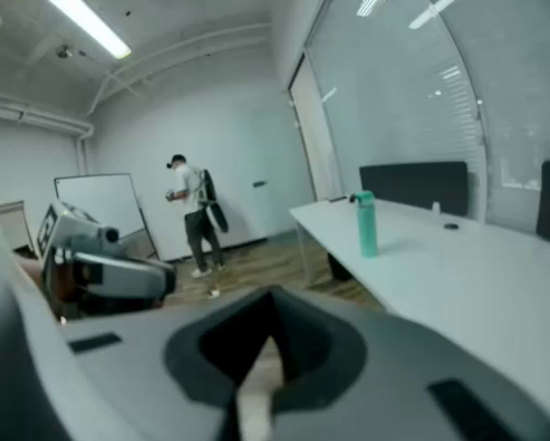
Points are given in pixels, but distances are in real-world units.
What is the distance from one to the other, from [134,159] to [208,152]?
143.6 cm

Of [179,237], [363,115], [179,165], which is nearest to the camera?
[363,115]

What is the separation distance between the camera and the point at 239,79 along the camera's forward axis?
86.29 inches

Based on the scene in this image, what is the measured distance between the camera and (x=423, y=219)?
2.133ft

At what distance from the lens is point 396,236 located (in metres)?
0.61

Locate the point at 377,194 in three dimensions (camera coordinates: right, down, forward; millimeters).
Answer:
(736, -173, 1092)

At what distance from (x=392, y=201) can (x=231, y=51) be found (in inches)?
129.33

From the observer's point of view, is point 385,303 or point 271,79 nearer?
point 385,303

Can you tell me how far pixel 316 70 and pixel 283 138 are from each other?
3.764 feet

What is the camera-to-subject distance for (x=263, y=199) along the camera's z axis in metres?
2.56

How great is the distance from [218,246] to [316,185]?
1.81m

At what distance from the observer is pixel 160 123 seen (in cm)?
222.6

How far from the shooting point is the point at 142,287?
103mm

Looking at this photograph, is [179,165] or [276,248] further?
[276,248]

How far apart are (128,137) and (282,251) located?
11.002ft

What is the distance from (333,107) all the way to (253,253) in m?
2.15

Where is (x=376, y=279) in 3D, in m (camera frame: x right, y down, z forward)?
(0.291, 0.174, 0.437)

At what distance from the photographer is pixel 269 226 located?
2666 millimetres

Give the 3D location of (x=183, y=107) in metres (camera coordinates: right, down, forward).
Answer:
(-1.526, -1.863, 2.212)

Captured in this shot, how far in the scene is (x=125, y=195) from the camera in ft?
6.75

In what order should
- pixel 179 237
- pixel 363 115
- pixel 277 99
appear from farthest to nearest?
pixel 179 237 > pixel 277 99 > pixel 363 115

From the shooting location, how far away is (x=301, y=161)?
2461 mm

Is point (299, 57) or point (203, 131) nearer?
point (299, 57)
